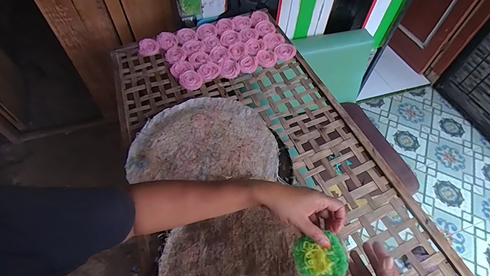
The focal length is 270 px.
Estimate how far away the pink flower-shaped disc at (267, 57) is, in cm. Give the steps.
Endpoints: (256, 58), (277, 58)
True size ≈ 7.3 cm
Apparent size = 277 − 256 = 21 px
Distance = focal length × true size / apparent size = 270 × 7.3 / 21 = 93.9 cm
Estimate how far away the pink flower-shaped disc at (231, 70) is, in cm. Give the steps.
Endpoints: (221, 69), (240, 69)
True size ≈ 6.5 cm
Apparent size = 240 − 221 = 19 px
Distance = focal length × true size / apparent size = 270 × 6.5 / 19 = 92.4 cm
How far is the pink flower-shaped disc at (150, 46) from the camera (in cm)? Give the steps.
Endpoints: (138, 47), (159, 47)
True size ≈ 7.7 cm
Apparent size = 159 − 138 = 21 px
Distance = focal length × true size / apparent size = 270 × 7.7 / 21 = 99.0 cm
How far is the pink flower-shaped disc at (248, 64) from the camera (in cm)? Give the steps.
Endpoints: (238, 63), (257, 63)
True size ≈ 6.7 cm
Apparent size = 257 − 238 = 19 px
Distance = focal length × true size / apparent size = 270 × 6.7 / 19 = 95.2 cm
